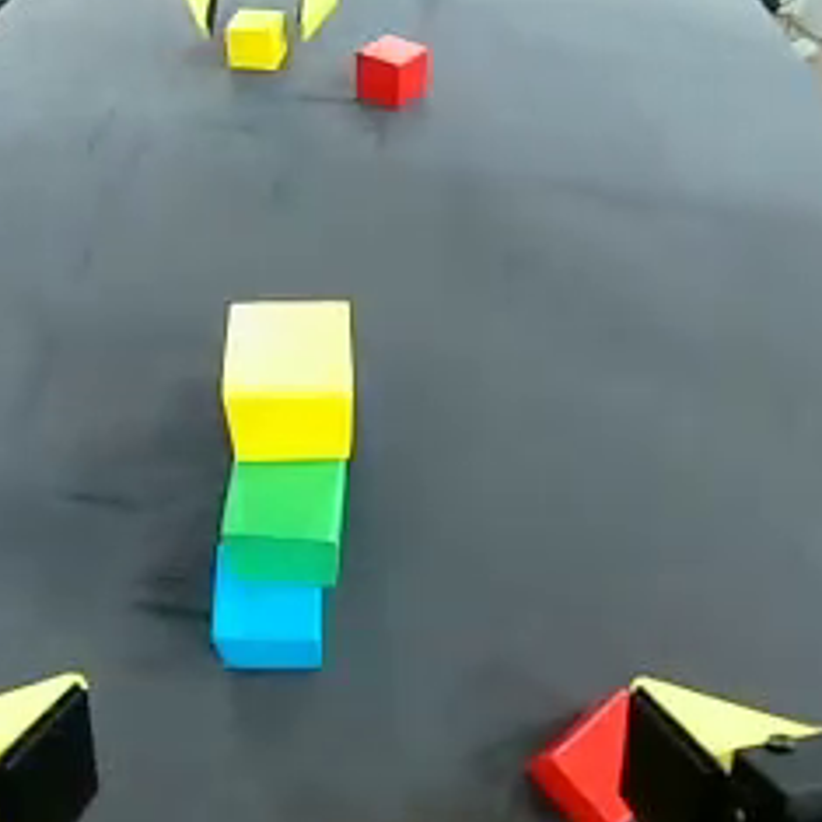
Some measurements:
To centre the blue cube at column 264, row 617 in the photo, should the blue cube at column 264, row 617 be slid left or right, as seen from the camera? right
If someone denied that the blue cube at column 264, row 617 is farther from the camera than the red cube at column 397, row 64, would they be wrong or right? right
Which of the blue cube at column 264, row 617 or the red cube at column 397, row 64 would a right-to-left scan of the image pass over first? the red cube
